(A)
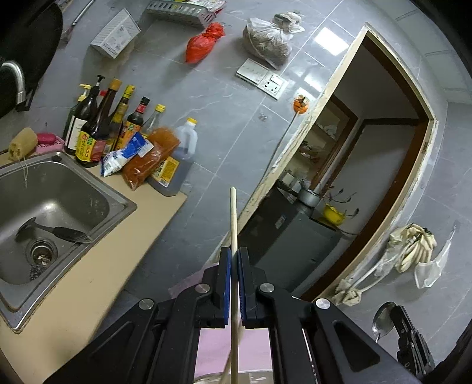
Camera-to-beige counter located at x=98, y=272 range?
214 mm.
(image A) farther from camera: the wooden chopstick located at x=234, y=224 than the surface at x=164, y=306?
Yes.
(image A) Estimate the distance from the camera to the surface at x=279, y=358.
41 mm.
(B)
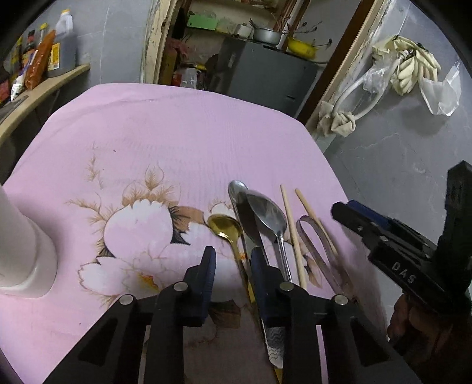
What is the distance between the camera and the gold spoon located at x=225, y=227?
140 mm.
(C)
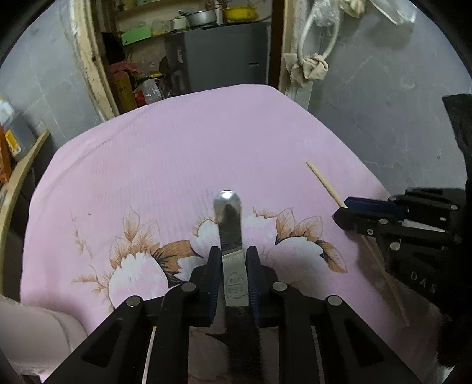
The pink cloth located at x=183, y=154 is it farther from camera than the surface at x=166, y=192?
Yes.
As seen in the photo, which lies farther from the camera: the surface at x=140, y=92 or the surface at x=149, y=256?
The surface at x=140, y=92.
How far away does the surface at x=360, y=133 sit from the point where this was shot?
526 mm.
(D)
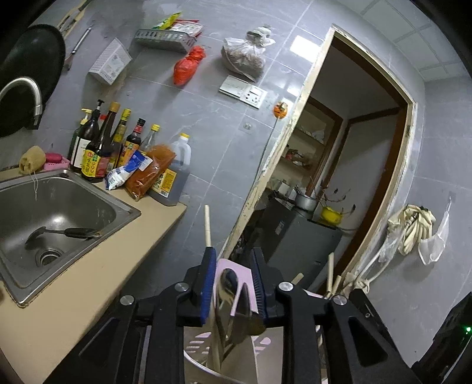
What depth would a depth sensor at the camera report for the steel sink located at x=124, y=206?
437 mm.
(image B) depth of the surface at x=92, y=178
121 mm.
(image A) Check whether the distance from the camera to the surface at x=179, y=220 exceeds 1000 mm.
No.
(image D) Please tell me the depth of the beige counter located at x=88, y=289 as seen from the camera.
176 mm.
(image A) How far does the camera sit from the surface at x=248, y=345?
258 mm.
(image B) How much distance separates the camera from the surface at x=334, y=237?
179 mm.
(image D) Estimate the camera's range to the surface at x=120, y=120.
556 mm.
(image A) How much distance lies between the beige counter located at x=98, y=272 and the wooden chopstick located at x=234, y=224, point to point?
244 mm.
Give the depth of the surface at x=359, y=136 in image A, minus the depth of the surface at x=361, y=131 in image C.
971 mm.
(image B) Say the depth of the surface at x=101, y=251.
97 mm.
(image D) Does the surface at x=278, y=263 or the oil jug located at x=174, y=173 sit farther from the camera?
The surface at x=278, y=263.
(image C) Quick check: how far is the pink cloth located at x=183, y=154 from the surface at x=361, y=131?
675 mm.
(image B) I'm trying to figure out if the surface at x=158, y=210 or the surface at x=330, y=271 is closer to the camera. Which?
The surface at x=158, y=210.
